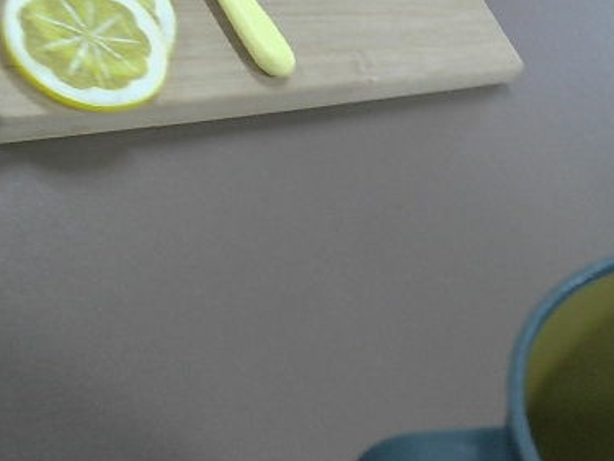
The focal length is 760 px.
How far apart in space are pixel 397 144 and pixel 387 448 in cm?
26.8

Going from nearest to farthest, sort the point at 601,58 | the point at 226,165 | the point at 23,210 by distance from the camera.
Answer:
1. the point at 23,210
2. the point at 226,165
3. the point at 601,58

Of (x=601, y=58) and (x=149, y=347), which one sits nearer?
(x=149, y=347)

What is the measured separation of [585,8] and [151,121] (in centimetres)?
44.1

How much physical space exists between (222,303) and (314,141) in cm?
10.4

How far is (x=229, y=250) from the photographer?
0.296m

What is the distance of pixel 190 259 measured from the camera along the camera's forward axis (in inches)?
11.20

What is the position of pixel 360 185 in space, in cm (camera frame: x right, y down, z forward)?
(2.5, -2.1, 35.6)

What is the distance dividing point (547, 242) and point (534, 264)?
23 mm

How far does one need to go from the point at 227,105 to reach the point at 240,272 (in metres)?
0.072

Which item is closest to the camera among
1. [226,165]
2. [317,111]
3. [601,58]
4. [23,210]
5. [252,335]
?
[23,210]

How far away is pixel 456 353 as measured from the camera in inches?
13.25

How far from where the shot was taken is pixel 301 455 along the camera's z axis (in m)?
0.270

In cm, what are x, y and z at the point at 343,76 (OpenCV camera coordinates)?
(1.7, -7.3, 36.0)

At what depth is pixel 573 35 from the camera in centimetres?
56.9

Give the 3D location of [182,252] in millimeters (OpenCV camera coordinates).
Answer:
(-46, 8, 284)

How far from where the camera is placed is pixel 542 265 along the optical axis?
40.4 cm

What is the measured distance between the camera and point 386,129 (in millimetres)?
387

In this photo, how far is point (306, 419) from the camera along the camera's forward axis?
0.913ft

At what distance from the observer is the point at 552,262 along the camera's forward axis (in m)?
0.411

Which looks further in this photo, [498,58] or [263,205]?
[498,58]

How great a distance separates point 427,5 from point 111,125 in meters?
0.226

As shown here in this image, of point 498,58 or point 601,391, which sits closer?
point 601,391
